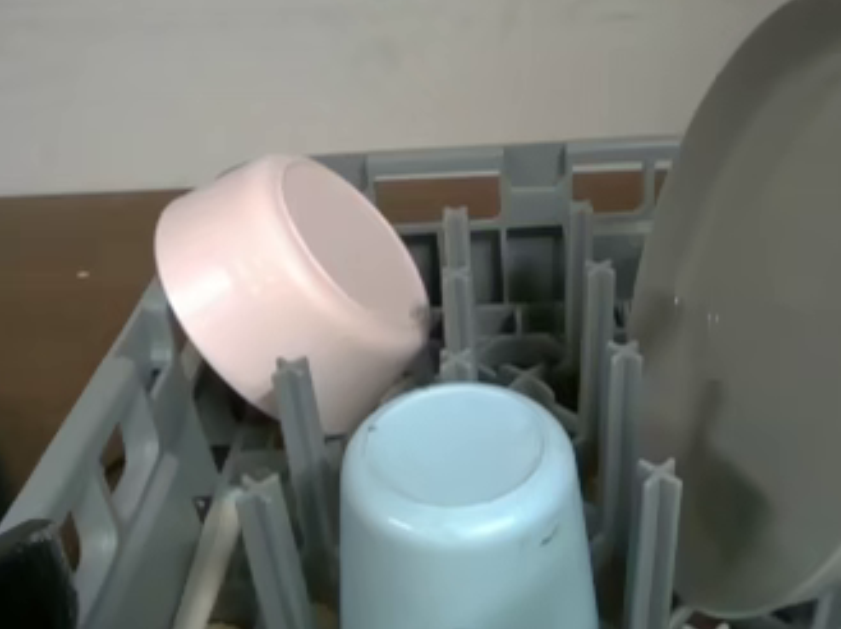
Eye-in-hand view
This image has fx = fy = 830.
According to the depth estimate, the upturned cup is 18.8cm from the camera.
